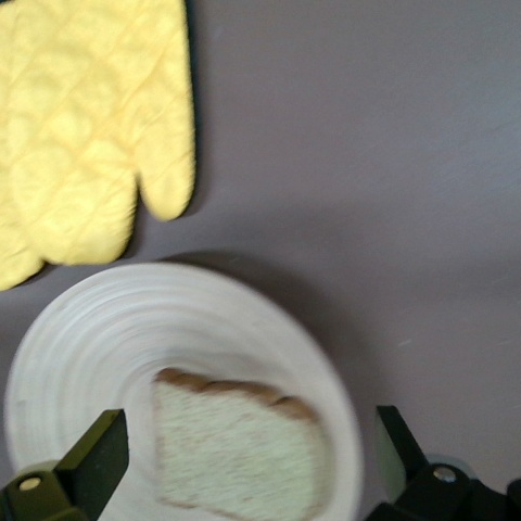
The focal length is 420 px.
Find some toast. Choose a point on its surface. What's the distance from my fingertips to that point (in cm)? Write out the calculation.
Where the fingertips would meet: pixel (251, 415), depth ≈ 16.4 cm
Toast: pixel (239, 450), depth ≈ 33.7 cm
Forward = object depth - fingertip depth = 33.7 - 16.4 = 17.3 cm
Right of the fingertips ≈ -2.1 cm
Down from the fingertips ≈ 9.2 cm
Distance = √(forward² + right² + down²) = √(17.3² + (-2.1)² + 9.2²) = 19.7 cm
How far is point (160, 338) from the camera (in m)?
0.345
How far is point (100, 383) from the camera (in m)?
0.363
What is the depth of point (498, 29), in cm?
27.3
